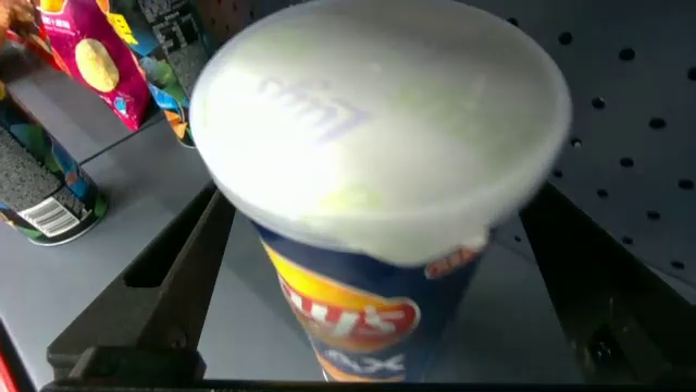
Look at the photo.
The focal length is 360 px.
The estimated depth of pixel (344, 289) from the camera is 66mm.
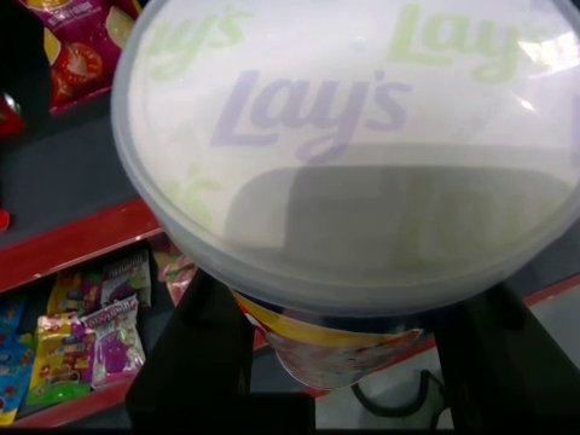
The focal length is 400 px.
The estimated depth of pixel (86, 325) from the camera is 745mm.
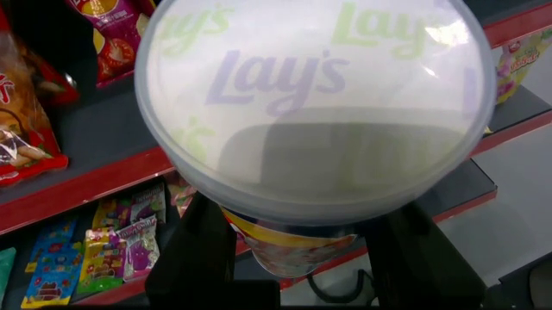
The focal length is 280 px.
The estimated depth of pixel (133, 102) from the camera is 436mm.
